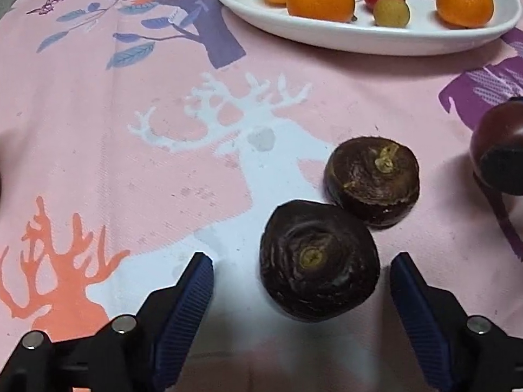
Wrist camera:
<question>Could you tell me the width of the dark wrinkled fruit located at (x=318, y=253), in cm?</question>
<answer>4.2cm</answer>
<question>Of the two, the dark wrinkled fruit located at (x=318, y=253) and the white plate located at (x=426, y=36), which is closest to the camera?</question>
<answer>the dark wrinkled fruit</answer>
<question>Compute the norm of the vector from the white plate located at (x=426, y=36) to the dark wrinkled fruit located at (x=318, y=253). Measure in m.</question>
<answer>0.125m</answer>
